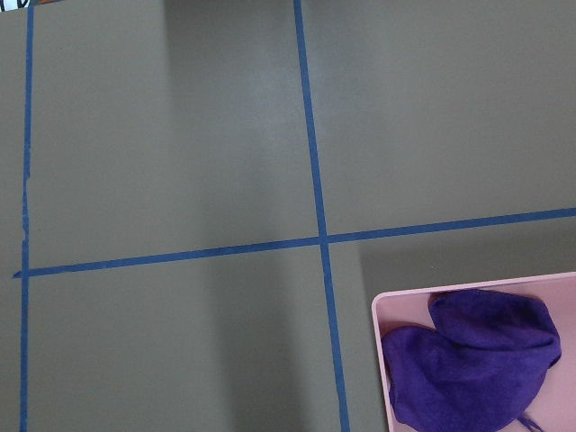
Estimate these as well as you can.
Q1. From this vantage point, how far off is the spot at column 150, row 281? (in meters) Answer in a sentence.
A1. That's 0.538 m.

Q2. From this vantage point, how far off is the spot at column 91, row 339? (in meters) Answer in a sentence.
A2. That's 0.534 m.

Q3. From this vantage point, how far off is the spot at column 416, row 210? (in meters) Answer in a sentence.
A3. That's 0.518 m.

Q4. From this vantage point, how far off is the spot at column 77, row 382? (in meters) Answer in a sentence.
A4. That's 0.526 m.

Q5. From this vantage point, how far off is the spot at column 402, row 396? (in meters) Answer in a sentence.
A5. That's 0.460 m.

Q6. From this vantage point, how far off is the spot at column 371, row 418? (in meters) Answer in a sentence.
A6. That's 0.484 m.

